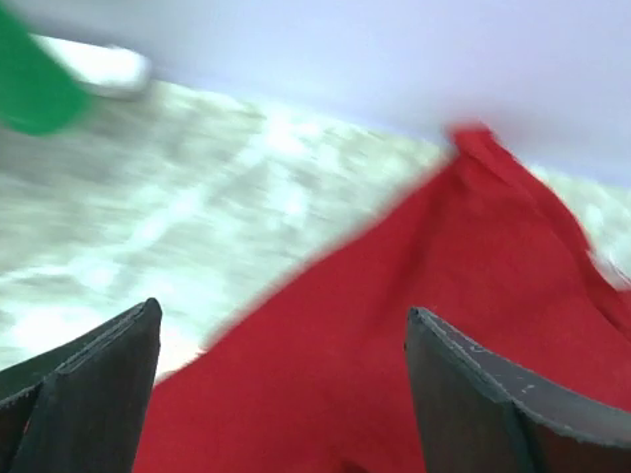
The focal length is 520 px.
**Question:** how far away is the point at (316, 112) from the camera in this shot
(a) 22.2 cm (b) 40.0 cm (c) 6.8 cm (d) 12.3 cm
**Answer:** (b) 40.0 cm

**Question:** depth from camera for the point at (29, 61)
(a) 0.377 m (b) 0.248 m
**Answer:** (b) 0.248 m

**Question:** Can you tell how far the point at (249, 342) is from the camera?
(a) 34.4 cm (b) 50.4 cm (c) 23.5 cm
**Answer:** (a) 34.4 cm

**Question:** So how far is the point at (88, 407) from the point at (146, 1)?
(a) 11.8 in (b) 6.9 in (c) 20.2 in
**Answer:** (a) 11.8 in

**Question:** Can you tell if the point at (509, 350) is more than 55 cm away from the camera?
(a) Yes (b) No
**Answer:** (b) No

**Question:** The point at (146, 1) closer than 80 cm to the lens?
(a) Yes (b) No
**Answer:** (a) Yes

